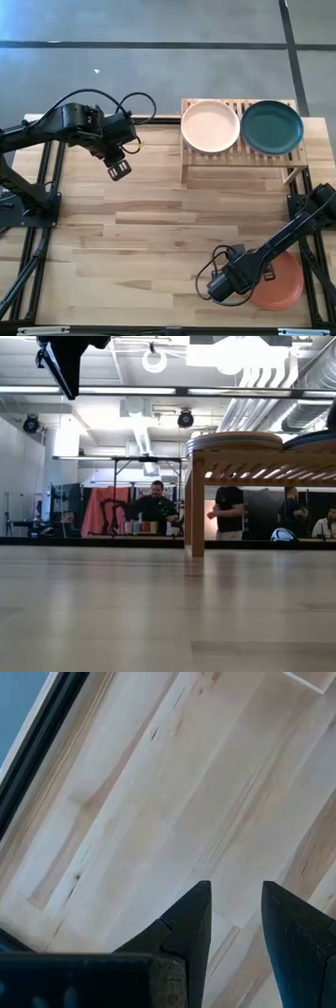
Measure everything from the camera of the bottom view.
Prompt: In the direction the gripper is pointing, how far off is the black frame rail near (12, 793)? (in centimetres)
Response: Still 26.6 cm.

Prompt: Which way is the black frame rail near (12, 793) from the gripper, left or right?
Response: My answer: left.

